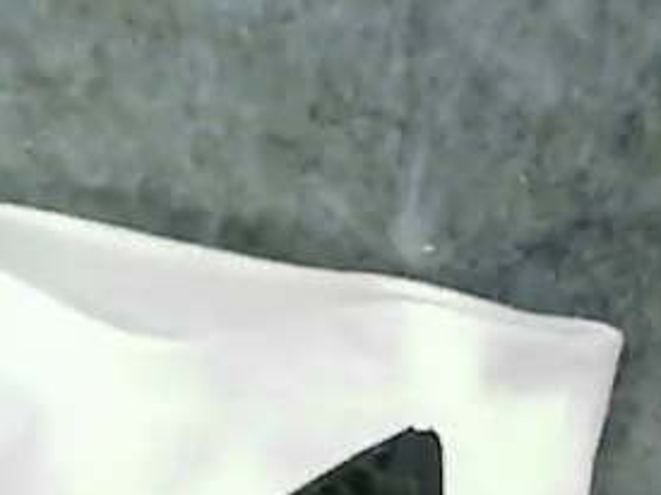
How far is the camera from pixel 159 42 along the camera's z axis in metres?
0.133

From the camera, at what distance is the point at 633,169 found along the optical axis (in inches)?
5.03

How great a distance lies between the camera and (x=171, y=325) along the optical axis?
14.6 centimetres

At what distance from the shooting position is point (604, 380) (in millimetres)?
138

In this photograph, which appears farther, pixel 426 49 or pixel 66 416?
pixel 66 416

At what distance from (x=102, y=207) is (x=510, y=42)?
55 millimetres

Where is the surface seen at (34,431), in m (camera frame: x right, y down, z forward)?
(-0.039, 0.025, 0.153)

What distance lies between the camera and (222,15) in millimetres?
131

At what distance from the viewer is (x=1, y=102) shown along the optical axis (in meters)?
0.139

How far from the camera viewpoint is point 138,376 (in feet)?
0.490

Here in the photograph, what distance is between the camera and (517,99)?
5.02 inches

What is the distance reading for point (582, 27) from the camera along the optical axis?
0.123 metres

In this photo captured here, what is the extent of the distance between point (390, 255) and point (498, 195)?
0.052 ft

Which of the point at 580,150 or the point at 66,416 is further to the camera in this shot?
the point at 66,416

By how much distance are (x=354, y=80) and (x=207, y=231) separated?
27mm

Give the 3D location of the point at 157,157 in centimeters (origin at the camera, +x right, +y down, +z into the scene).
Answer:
(-2.1, -1.1, 13.8)

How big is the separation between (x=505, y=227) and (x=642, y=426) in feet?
0.110

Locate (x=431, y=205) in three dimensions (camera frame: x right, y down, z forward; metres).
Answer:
(0.012, -0.005, 0.134)
